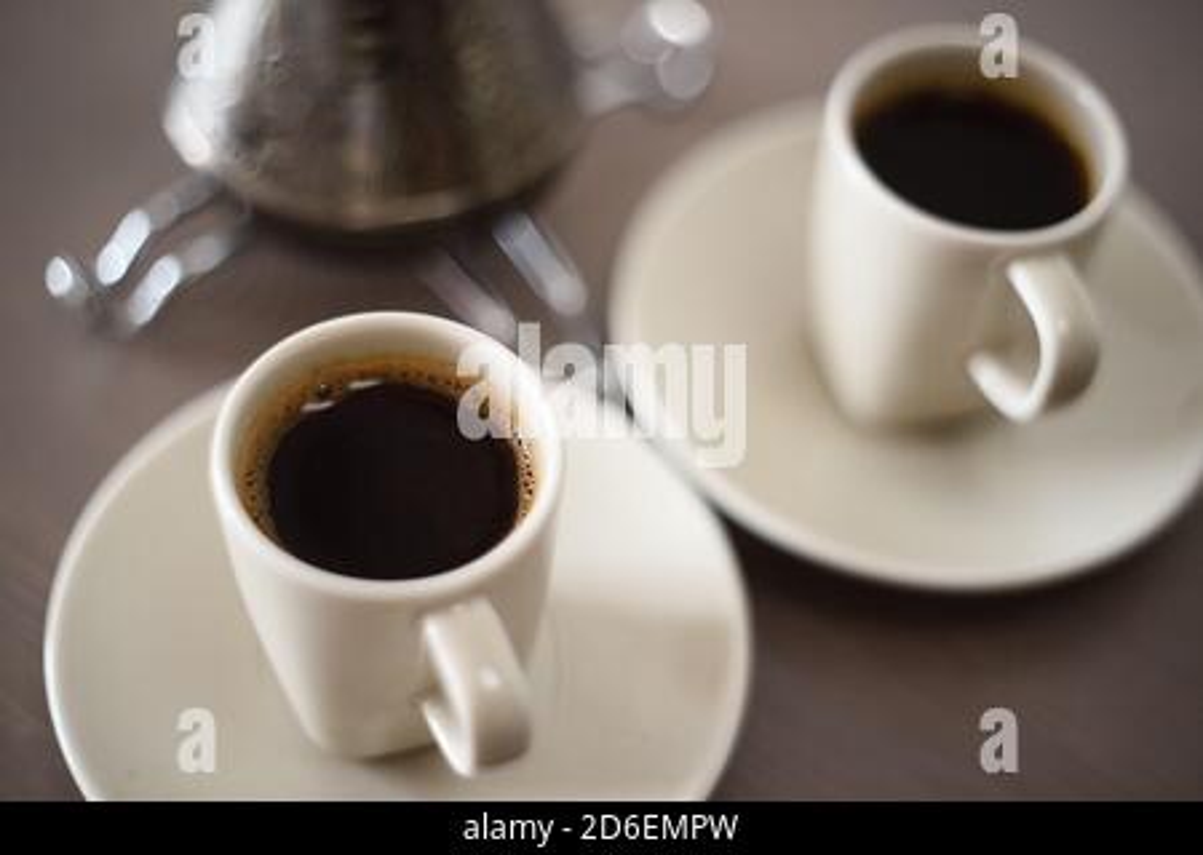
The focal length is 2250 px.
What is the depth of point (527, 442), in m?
0.400
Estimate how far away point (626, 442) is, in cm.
45.4
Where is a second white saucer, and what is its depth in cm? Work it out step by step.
Location: (207, 655)
Endpoints: (46, 645), (747, 650)
Apparent size = √((747 - 46)² + (650 - 645)²) = 701 px
Actual size ≈ 13.1 cm
Depth = focal length × actual size / apparent size = 2250 × 13.1 / 701 = 42.0 cm
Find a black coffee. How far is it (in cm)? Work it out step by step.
Location: (380, 474)
Endpoints: (247, 455), (530, 492)
Apparent size = √((530 - 247)² + (492 - 455)²) = 285 px
Actual size ≈ 5.1 cm
Depth = focal length × actual size / apparent size = 2250 × 5.1 / 285 = 40.3 cm
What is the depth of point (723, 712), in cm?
41.8
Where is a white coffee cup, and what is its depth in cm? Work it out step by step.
Location: (396, 623)
Endpoints: (359, 319), (461, 773)
Apparent size = √((461 - 359)² + (773 - 319)²) = 465 px
Actual size ≈ 7.8 cm
Depth = focal length × actual size / apparent size = 2250 × 7.8 / 465 = 37.7 cm
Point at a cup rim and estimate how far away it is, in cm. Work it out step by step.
Location: (383, 586)
Endpoints: (209, 455), (562, 468)
Apparent size = √((562 - 209)² + (468 - 455)²) = 353 px
Actual size ≈ 5.9 cm
Depth = focal length × actual size / apparent size = 2250 × 5.9 / 353 = 37.6 cm
